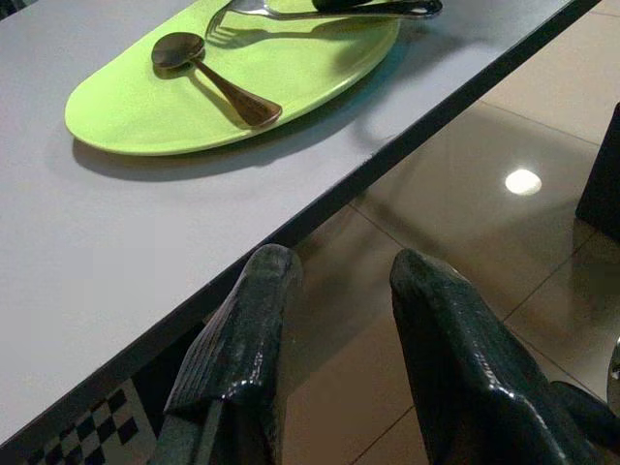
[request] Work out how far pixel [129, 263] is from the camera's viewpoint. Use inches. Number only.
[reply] 7.1
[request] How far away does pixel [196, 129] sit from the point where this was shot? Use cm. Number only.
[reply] 21.3
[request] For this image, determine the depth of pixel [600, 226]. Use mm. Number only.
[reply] 822
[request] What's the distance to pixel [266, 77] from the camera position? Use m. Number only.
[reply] 0.240
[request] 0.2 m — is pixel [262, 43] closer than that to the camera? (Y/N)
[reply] N.
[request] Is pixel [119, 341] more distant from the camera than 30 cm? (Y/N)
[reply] N.
